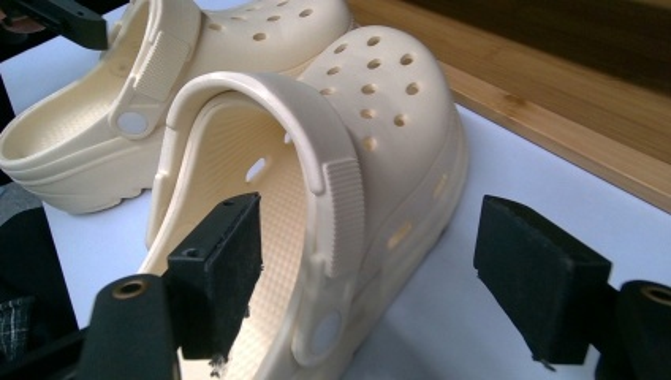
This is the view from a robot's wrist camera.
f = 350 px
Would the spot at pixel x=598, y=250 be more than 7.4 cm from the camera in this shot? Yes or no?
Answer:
yes
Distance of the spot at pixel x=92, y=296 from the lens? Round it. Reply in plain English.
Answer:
21 cm from the camera.
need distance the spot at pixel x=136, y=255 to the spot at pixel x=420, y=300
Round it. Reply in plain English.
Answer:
They're about 18 cm apart.
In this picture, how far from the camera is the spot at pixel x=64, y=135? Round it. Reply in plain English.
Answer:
24 cm from the camera.
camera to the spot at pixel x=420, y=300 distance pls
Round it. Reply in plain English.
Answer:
17 cm or so.
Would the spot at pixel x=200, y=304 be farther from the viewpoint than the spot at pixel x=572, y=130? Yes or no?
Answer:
no
